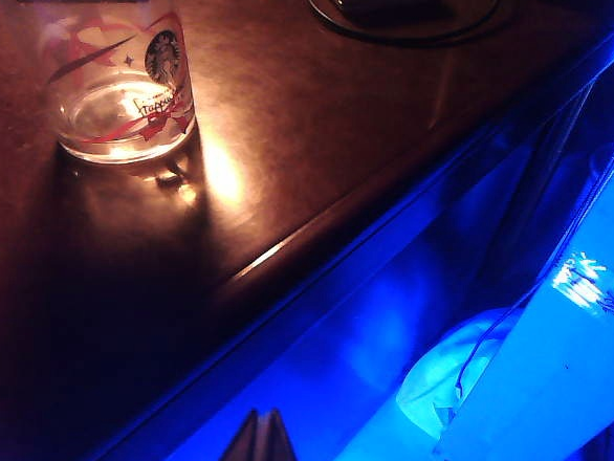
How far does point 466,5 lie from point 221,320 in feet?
1.108

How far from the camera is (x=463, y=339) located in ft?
2.804

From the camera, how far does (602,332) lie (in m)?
0.395

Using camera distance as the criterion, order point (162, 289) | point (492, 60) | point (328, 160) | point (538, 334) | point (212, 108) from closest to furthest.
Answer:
point (162, 289) < point (328, 160) < point (212, 108) < point (492, 60) < point (538, 334)

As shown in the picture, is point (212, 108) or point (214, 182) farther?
point (212, 108)

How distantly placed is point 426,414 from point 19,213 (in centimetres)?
76.4

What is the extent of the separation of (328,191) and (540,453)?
474mm

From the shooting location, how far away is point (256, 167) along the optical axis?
0.243 m

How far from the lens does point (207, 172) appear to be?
0.239 m

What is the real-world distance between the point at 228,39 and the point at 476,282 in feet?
2.454

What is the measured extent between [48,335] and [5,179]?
0.329 ft

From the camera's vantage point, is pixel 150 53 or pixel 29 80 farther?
pixel 29 80

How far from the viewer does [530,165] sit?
2.476 ft

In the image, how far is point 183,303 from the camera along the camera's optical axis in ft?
0.603

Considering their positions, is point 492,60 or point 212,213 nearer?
point 212,213

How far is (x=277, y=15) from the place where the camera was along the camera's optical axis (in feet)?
1.214

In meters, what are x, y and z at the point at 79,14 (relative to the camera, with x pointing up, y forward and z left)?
(0.087, 0.193, 0.092)

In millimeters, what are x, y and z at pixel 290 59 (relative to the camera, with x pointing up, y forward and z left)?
(116, 323, 11)

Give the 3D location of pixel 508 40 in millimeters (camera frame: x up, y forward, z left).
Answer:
(138, 349, -147)

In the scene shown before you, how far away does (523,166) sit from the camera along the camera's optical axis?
2.514ft

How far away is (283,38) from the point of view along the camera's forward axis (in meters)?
0.344

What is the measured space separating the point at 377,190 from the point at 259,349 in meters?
0.096

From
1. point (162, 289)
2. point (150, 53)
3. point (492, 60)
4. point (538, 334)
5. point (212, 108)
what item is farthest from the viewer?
point (538, 334)
